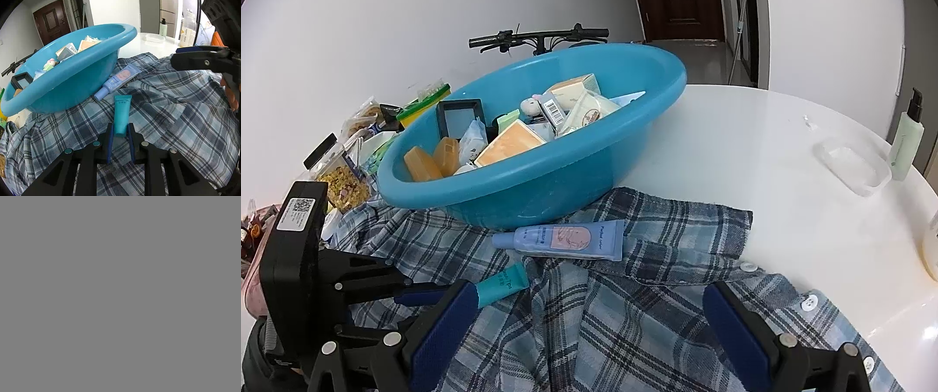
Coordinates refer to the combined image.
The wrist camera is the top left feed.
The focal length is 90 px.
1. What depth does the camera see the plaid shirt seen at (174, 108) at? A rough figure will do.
about 0.12 m
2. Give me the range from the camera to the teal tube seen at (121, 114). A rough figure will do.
about 0.13 m
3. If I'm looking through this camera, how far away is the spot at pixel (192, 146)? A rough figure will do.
about 0.09 m
